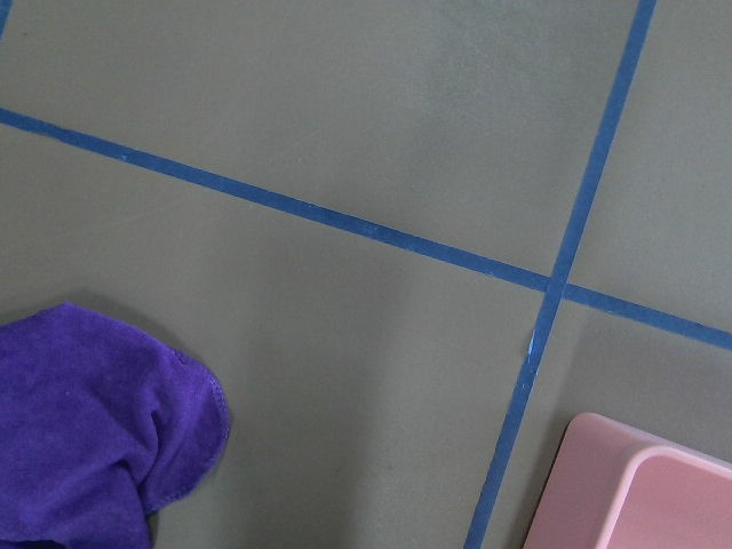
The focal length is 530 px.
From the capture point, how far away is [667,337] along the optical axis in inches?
12.63

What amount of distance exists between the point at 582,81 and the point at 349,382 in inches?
9.29

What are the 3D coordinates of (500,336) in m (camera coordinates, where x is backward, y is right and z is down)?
(-0.327, 0.082, 0.040)

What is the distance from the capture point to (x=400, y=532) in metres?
0.331

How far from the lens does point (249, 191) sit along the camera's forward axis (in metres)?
0.338

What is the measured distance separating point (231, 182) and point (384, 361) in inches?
5.92

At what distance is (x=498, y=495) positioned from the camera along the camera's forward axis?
1.072ft

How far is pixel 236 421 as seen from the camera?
34.0 centimetres

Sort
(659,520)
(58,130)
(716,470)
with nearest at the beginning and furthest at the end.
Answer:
(716,470) → (659,520) → (58,130)

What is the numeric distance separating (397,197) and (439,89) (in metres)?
0.072

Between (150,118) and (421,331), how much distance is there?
0.222m

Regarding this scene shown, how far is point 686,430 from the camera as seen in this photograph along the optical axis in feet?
1.047

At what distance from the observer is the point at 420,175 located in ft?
1.086

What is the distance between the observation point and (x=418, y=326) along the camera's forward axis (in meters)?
0.331

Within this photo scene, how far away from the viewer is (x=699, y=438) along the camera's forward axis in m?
0.319

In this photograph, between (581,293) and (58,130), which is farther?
(58,130)

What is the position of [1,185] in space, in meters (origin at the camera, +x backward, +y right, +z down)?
(-0.350, -0.243, -0.058)

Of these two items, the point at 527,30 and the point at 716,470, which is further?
the point at 527,30

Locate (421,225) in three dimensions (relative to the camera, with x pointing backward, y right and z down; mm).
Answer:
(-331, 34, -29)

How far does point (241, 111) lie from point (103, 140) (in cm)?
9.4

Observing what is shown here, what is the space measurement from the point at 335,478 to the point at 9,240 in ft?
0.872

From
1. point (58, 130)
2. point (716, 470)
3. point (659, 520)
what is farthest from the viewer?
point (58, 130)

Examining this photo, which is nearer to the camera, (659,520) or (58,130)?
(659,520)
